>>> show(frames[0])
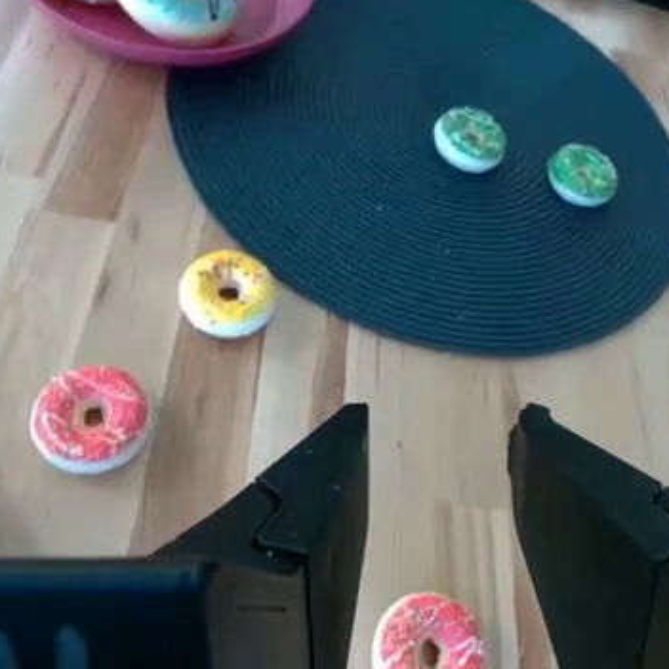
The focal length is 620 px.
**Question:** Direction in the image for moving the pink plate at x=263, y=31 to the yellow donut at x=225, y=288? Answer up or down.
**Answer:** down

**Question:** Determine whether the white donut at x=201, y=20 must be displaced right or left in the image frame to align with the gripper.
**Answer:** right

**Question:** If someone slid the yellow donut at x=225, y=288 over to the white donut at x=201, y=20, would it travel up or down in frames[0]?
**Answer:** up

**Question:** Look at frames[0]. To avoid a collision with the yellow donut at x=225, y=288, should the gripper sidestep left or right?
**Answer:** right

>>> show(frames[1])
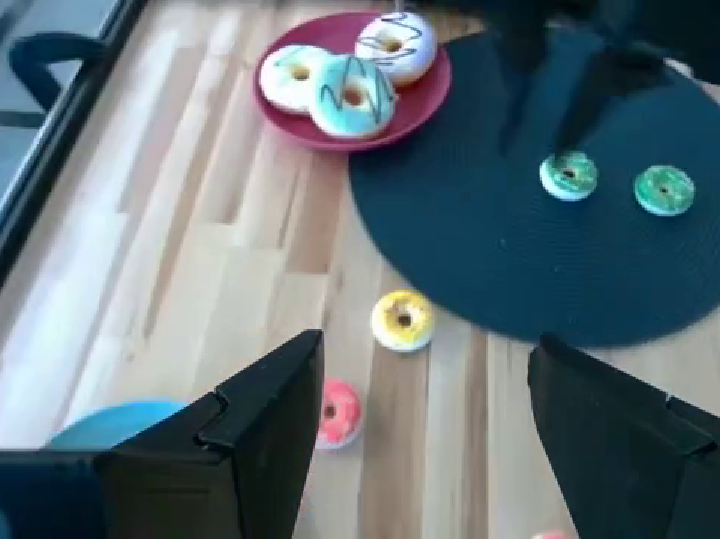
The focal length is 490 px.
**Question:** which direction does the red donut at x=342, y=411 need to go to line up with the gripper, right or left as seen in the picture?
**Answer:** right

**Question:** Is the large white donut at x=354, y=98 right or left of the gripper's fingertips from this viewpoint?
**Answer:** left

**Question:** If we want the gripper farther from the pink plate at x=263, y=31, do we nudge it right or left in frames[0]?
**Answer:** right

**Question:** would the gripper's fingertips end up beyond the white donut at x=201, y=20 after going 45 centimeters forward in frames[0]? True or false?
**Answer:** true

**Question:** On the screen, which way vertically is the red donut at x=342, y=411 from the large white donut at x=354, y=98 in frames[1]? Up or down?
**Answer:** down

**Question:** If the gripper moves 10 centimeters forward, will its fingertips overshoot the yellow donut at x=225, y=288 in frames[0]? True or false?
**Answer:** false

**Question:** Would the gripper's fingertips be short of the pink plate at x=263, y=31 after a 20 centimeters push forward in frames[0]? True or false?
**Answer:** true

